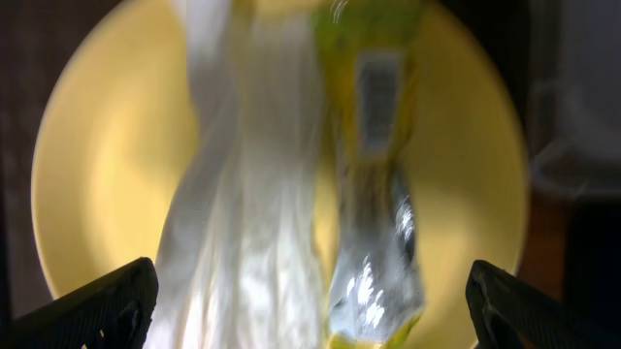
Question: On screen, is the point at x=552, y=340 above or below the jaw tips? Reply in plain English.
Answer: In the photo, the point at x=552, y=340 is below the jaw tips.

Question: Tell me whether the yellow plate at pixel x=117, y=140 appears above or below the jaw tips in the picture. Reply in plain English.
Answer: In the picture, the yellow plate at pixel x=117, y=140 is above the jaw tips.

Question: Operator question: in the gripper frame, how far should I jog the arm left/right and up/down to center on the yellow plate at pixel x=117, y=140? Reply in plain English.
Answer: The alignment correction needed for the yellow plate at pixel x=117, y=140 in the gripper frame is 78 mm to the left and 30 mm up.

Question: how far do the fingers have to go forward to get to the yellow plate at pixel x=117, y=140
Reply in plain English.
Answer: Depth-wise, along the approach, the yellow plate lies in front of the fingers by 50 mm.

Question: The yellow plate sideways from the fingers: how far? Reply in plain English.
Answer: With respect to the gripper tips, the lateral displacement of the yellow plate is 78 mm to the left.

